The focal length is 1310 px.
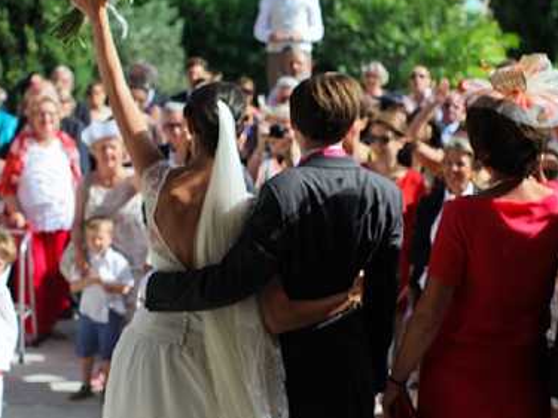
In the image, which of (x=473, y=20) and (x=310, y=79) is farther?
(x=473, y=20)

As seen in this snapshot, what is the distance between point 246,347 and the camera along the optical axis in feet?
13.4

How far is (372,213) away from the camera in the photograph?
407 centimetres

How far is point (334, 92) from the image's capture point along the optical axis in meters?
4.06

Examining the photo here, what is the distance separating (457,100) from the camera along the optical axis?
34.3ft

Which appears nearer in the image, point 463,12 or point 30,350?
point 30,350

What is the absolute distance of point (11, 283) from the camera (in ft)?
31.2

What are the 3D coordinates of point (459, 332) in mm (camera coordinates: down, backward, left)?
(397, -4217, -578)

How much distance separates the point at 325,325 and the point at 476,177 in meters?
2.59

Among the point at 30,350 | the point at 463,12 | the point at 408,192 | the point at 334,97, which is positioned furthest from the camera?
the point at 463,12

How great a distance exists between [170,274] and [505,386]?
1.14 metres

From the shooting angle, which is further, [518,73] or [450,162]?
[450,162]

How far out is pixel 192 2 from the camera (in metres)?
24.0

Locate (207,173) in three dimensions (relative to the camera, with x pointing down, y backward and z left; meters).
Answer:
(-0.11, -4.11, 0.22)

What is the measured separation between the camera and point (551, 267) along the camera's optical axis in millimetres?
4176

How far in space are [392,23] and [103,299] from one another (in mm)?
15842

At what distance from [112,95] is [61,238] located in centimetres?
528

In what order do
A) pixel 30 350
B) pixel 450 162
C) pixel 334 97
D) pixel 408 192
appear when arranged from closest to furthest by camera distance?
pixel 334 97
pixel 450 162
pixel 408 192
pixel 30 350

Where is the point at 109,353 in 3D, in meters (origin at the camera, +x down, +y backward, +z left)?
(0.88, -7.93, 1.03)

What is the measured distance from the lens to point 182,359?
13.6 ft

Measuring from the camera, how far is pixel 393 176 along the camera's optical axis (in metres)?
7.71

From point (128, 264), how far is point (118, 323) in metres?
0.41

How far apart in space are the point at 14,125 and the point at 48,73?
7116 millimetres
